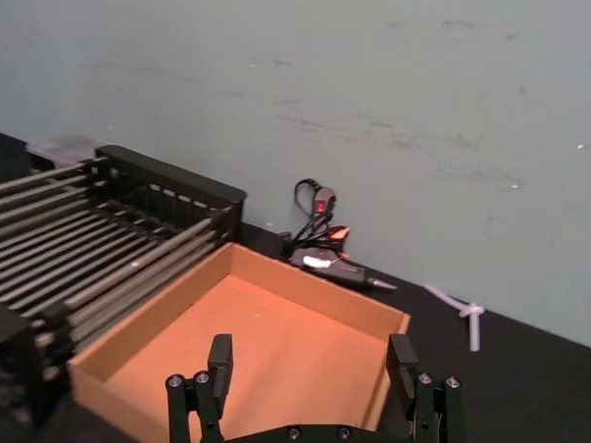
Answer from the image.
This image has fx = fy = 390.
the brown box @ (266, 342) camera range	0.352 m
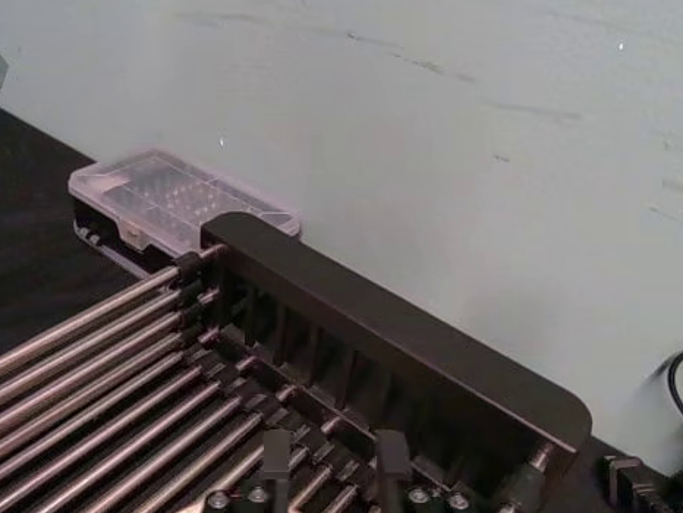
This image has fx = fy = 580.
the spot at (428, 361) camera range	0.254 m
